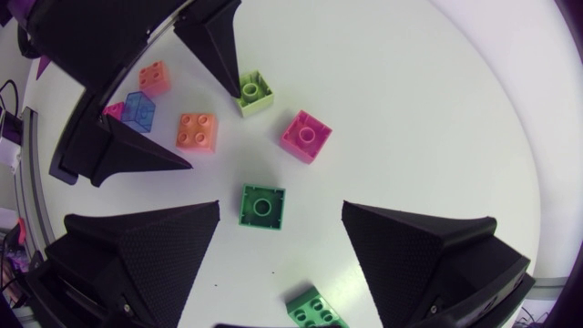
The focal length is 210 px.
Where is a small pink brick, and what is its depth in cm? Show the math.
Pixel: (306, 135)
Opposite edges: (289, 126), (321, 148)
Apparent size = sqrt((321 - 289)**2 + (148 - 126)**2) = 39 px
Actual size ~ 3.2 cm
Depth = focal length * actual size / apparent size = 210 * 3.2 / 39 = 17.2 cm
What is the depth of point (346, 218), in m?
0.108
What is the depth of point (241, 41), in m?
0.214
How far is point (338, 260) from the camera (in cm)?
16.1
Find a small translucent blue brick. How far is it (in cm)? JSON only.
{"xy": [140, 107], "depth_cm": 15.9}
